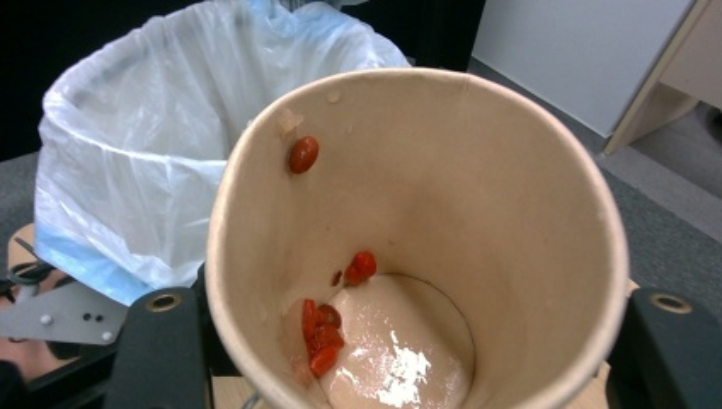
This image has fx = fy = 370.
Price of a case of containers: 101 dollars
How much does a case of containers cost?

101 dollars

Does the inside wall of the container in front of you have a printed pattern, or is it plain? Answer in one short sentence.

The inside wall is plain, with no printed pattern.

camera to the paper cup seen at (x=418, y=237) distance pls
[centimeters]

15.7cm

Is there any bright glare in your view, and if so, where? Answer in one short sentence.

Yes, there is a bright reflection on the wet bottom of the cup.

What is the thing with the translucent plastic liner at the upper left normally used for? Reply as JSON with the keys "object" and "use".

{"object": "lined bin", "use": "collecting rubbish"}

